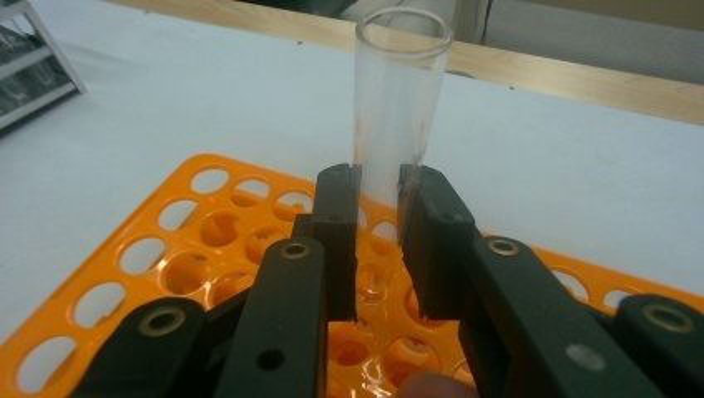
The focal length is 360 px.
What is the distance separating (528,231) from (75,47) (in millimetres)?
438

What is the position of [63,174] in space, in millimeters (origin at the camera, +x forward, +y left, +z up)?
(242, 194, 16)

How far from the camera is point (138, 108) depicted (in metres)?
0.29

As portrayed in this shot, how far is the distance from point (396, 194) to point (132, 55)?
370 mm

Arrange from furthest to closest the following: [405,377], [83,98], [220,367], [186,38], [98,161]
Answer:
[186,38] → [83,98] → [98,161] → [405,377] → [220,367]

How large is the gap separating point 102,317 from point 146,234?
35 millimetres

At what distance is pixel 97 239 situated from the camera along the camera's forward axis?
0.21 meters

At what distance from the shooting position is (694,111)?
11.98 inches

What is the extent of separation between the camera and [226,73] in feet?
1.05

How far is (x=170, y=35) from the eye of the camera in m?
0.37

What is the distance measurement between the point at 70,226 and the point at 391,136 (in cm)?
22.9

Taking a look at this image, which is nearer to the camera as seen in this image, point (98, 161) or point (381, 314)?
point (381, 314)

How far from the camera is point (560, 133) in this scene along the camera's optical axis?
25.8 centimetres

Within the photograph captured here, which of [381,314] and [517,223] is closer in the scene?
[381,314]

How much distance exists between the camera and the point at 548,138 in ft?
0.84

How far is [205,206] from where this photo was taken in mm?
160

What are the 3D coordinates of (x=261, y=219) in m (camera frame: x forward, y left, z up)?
(0.155, 0.038, -0.009)

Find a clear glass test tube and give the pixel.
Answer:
(399,106)
